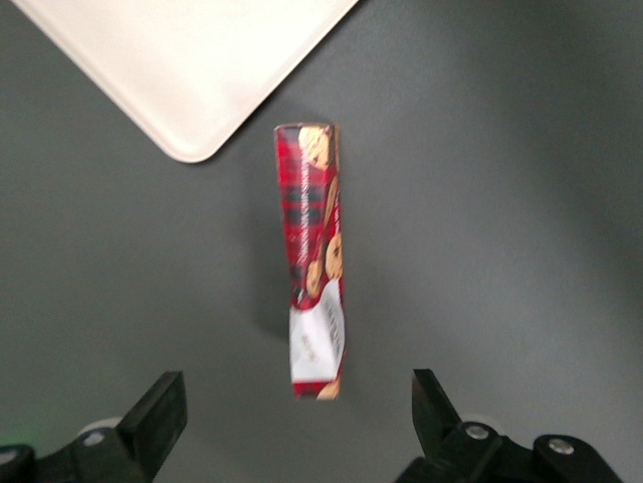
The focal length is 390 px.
the box located at (312, 253) forward distance from tips along the gripper's pointing direction (mm): 153
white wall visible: No.
